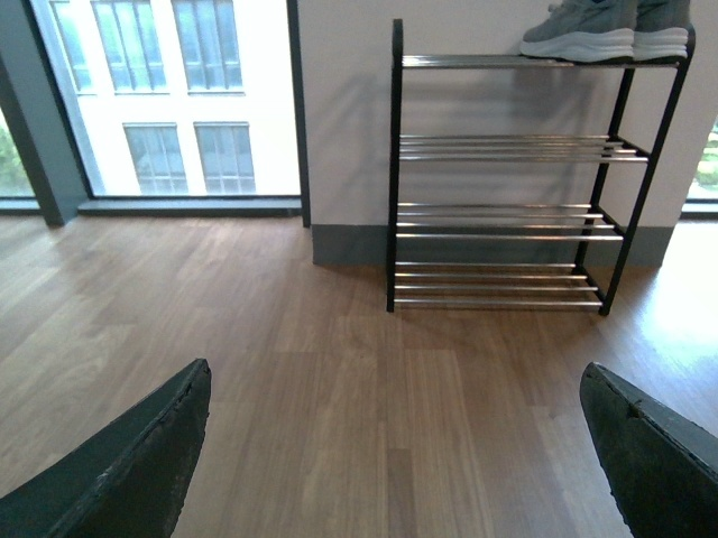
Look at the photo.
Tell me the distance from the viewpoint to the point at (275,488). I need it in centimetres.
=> The depth is 64 centimetres.
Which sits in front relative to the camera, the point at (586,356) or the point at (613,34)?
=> Closer: the point at (613,34)
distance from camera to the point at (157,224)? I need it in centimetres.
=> Approximately 148 centimetres.
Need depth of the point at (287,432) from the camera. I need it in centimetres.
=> Looks like 72 centimetres.
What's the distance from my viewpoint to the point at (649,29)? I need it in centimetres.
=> About 66 centimetres.
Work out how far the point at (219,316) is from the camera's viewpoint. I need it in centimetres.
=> It's 100 centimetres away.
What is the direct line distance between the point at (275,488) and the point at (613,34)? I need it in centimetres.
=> Estimated: 83 centimetres.
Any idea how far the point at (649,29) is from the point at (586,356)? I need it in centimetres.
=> Around 57 centimetres, point to point.
